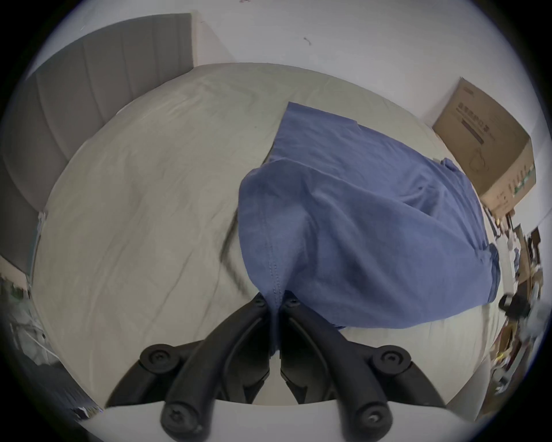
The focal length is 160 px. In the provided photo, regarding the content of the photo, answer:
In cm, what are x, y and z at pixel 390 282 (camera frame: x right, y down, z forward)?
(11.2, 5.9, 12.7)

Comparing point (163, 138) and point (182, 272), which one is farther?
point (163, 138)

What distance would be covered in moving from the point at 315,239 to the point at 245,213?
0.222 ft

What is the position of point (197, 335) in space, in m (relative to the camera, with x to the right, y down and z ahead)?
(-0.059, 0.086, 0.095)

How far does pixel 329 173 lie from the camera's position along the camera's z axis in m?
0.181

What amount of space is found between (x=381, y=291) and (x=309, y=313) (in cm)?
9.7

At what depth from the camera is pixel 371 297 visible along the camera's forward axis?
12.3 centimetres

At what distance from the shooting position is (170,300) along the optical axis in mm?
103

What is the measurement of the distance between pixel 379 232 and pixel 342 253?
51 millimetres

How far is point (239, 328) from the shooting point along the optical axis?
0.064 metres

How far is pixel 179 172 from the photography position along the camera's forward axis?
0.532 feet

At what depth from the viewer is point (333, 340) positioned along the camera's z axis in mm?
53

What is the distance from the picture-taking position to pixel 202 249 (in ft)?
0.418

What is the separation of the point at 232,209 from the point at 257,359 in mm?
122

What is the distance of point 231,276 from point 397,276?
0.158 metres

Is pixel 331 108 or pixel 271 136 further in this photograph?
pixel 331 108

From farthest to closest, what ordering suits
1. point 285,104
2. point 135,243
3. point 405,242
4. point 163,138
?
point 285,104 > point 163,138 > point 405,242 > point 135,243

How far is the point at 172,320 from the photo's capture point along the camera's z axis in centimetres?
9.6

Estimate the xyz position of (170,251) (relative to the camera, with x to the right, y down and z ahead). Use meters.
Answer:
(-0.092, 0.026, 0.122)

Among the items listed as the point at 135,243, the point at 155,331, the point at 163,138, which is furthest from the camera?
the point at 163,138

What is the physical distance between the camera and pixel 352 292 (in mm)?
126

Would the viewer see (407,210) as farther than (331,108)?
No

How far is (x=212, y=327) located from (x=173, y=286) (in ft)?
0.148
